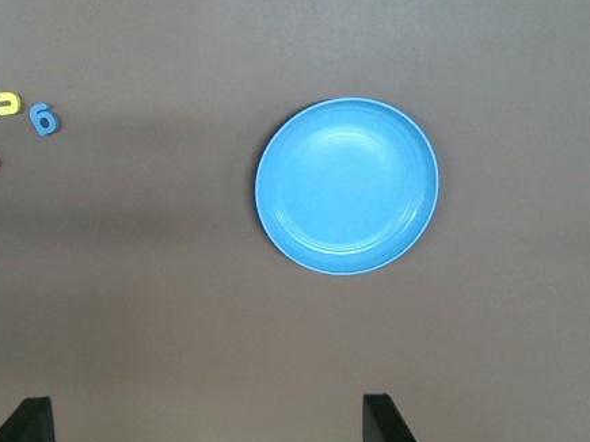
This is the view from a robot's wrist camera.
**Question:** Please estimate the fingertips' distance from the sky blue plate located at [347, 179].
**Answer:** 44.5 centimetres

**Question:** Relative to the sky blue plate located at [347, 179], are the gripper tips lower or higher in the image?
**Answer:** lower

